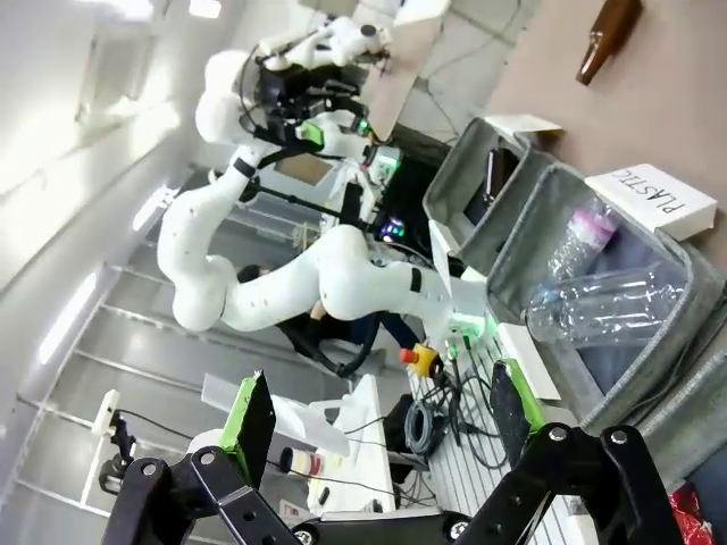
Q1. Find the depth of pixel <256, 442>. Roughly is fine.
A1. Roughly 5 inches

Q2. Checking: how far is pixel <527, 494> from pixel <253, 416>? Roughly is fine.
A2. Roughly 3 inches

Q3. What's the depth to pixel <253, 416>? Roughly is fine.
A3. Roughly 5 inches

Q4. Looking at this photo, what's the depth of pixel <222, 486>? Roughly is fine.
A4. Roughly 3 inches

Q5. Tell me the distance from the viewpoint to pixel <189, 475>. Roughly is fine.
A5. Roughly 4 inches

